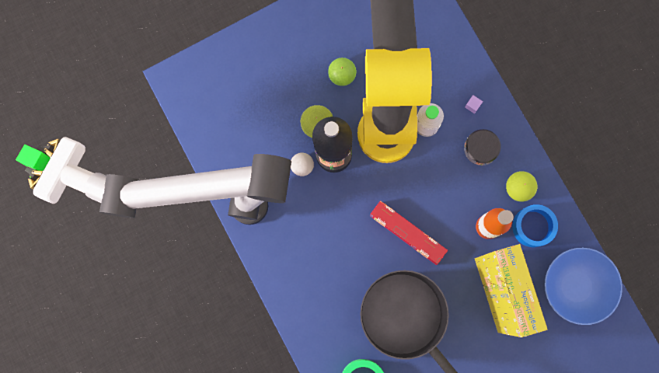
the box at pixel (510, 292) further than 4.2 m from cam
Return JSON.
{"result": false}
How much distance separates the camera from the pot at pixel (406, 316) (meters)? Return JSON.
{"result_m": 1.97}
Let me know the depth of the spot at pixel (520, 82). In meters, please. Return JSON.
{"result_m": 2.85}
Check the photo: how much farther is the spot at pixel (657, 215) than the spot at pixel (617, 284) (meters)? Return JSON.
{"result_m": 0.85}
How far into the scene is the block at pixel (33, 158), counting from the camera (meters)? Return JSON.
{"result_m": 1.70}
